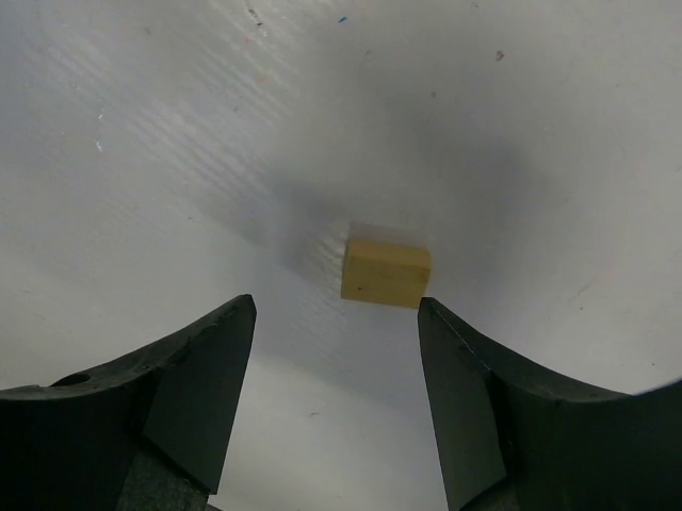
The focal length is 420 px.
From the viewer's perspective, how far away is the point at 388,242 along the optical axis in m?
0.16

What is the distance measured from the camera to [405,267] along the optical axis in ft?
0.52

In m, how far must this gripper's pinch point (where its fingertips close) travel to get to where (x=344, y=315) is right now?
0.03

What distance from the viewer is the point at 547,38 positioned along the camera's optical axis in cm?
12.8

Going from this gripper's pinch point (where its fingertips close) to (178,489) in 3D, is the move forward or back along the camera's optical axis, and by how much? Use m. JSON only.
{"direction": "back", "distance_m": 0.061}

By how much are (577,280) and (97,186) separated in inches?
7.51

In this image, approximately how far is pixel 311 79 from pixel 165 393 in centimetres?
10.2

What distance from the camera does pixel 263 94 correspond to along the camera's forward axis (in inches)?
5.42

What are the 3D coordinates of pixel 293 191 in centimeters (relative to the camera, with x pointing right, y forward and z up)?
(-2.1, 15.4, 2.3)

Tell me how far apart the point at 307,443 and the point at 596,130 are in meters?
0.20

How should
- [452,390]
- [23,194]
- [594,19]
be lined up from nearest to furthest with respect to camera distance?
1. [452,390]
2. [594,19]
3. [23,194]

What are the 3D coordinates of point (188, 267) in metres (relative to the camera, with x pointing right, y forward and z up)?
(-0.067, 0.171, -0.006)

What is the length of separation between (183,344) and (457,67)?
4.48 inches

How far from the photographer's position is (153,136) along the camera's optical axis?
145 mm

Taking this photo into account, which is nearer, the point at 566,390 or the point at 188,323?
the point at 566,390

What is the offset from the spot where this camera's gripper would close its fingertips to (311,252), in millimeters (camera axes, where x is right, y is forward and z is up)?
(-9, 17, 19)

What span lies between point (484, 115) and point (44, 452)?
140mm

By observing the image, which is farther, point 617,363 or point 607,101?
point 617,363

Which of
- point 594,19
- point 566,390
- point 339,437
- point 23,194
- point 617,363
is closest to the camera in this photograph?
point 566,390

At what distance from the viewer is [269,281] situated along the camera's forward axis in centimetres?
17.4

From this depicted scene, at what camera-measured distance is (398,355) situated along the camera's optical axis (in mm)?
191

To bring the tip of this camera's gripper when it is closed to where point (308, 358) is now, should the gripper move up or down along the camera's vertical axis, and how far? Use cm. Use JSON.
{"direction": "down", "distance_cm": 3.0}

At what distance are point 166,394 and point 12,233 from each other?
0.444 ft

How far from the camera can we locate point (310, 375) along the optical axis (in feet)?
0.65

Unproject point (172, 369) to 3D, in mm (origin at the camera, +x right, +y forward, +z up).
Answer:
(-36, 85, -24)

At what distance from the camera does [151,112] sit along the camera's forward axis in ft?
0.46
